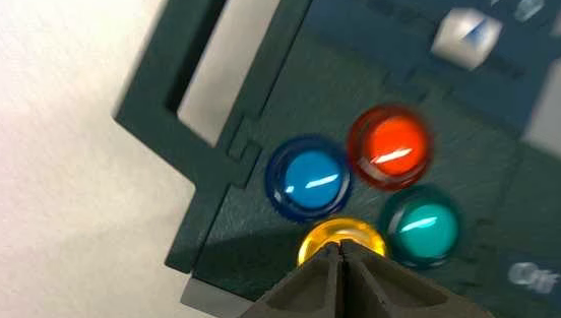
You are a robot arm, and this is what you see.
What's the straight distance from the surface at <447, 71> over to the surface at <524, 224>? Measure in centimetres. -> 7 centimetres
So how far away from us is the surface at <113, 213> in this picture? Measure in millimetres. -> 243 millimetres
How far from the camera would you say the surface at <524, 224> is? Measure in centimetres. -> 17 centimetres
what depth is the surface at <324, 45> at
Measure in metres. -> 0.17 metres
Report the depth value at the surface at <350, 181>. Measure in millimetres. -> 163 millimetres
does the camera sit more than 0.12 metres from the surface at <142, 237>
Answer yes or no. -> Yes
